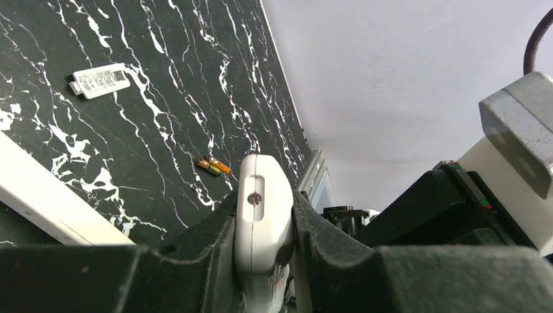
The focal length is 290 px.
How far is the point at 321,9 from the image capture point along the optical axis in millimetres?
638

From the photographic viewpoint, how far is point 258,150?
513 millimetres

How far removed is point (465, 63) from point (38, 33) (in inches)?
27.04

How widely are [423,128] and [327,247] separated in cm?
69.8

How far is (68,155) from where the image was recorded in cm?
23.1

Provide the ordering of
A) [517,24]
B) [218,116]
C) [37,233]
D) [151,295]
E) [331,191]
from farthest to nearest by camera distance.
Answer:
[331,191], [517,24], [218,116], [37,233], [151,295]

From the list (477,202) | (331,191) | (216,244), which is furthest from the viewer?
(331,191)

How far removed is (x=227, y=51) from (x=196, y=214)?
0.880ft

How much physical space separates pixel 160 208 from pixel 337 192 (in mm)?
645

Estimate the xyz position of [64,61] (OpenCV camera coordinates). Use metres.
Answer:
(-0.179, -0.080, 0.238)

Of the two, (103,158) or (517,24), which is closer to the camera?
(103,158)

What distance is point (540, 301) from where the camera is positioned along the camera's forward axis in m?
0.03

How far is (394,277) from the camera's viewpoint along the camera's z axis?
0.03 meters

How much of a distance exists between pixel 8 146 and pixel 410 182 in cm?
79.0

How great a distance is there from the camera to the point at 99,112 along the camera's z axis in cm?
26.1

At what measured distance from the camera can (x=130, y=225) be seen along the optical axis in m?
0.27

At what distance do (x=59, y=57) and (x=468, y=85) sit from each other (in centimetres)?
69.5

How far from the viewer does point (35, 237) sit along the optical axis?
0.20 m

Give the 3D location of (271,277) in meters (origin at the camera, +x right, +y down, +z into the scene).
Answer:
(-0.002, 0.041, 0.097)

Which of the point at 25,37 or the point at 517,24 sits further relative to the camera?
the point at 517,24

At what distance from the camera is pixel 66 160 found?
0.23m

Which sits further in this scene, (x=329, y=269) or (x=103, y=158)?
(x=103, y=158)

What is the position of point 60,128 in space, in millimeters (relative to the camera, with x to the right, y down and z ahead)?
(-175, -23, 229)
